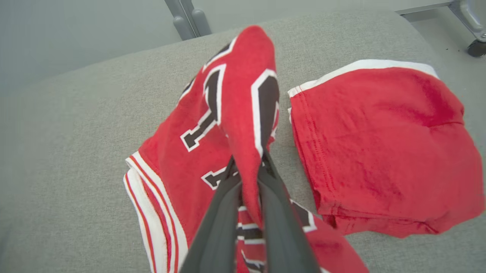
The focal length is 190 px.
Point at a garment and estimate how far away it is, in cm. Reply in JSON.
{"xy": [390, 157], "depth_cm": 16.3}
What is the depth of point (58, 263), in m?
0.212
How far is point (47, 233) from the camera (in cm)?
23.1
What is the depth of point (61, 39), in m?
0.539
